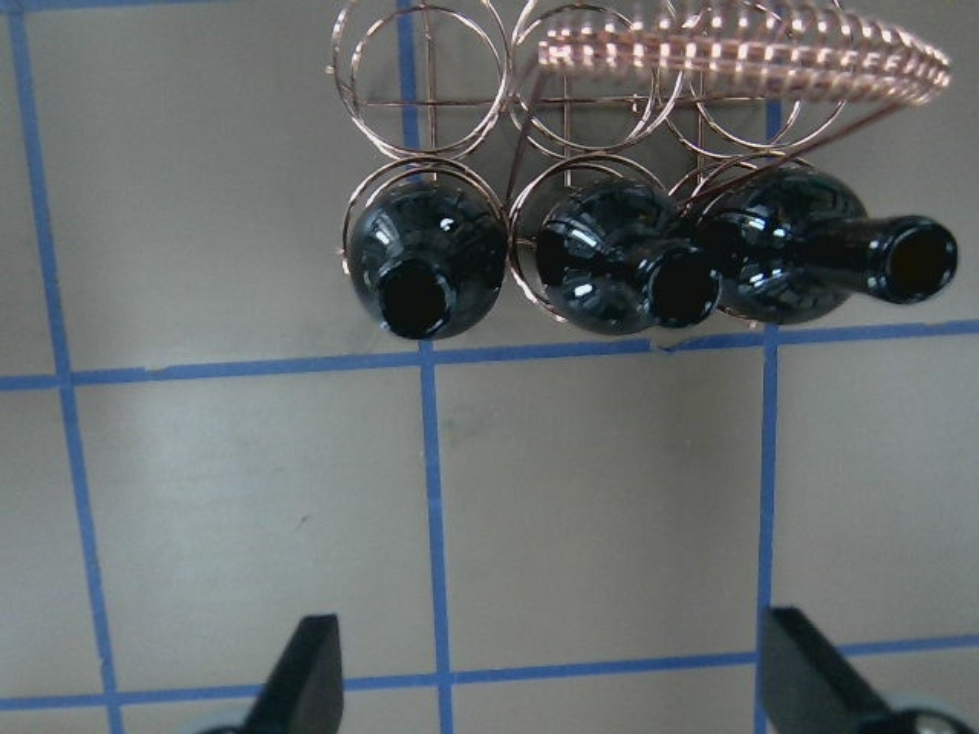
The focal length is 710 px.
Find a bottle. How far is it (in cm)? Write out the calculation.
Location: (793, 240)
Edge pixels: (813, 170), (836, 306)
Apparent size = √((836 − 813)² + (306 − 170)²) = 138 px
True size ≈ 6.0 cm
Distance = focal length × true size ÷ apparent size = 710 × 6.0 ÷ 138 = 30.9 cm
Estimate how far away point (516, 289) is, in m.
0.473
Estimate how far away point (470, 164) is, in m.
0.458
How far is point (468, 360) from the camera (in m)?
0.481
